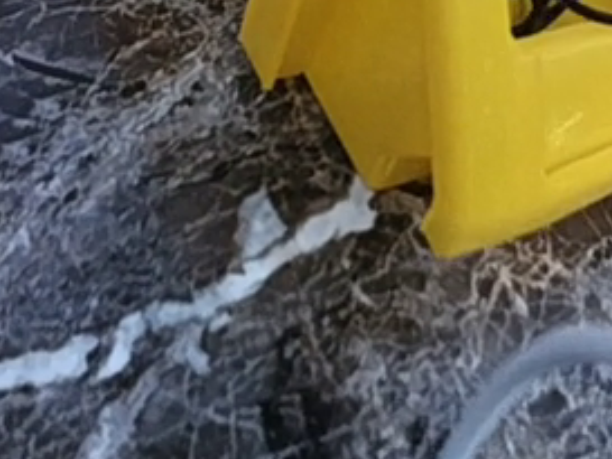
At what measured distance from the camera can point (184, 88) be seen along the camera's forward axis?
0.14m

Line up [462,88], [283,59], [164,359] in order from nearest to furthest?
1. [462,88]
2. [164,359]
3. [283,59]

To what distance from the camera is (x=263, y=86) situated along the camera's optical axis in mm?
138

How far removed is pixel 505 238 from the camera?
10.8cm

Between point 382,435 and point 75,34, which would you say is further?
point 75,34

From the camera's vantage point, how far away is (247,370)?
4.51 inches

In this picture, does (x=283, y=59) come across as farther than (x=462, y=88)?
Yes

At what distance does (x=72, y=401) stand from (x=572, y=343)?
0.274 ft

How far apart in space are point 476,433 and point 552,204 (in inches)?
1.49

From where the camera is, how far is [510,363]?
0.12 m

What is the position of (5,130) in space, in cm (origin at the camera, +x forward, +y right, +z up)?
(12.6, -5.2, 1.6)

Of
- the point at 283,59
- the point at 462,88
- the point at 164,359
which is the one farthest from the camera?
the point at 283,59

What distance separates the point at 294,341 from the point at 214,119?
0.04 meters

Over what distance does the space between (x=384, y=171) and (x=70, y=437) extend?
68 mm

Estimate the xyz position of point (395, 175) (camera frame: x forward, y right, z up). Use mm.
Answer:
(133, 16, 9)

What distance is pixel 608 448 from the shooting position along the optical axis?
12.1cm

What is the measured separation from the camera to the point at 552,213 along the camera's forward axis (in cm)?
11.0

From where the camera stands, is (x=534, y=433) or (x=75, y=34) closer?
(x=534, y=433)

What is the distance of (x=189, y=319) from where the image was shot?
0.384 feet

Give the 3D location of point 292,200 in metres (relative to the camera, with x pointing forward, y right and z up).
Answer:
(0.133, -0.002, 0.005)

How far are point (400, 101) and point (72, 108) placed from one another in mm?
58

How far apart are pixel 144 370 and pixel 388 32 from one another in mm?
62

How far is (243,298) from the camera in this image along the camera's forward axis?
12.1cm
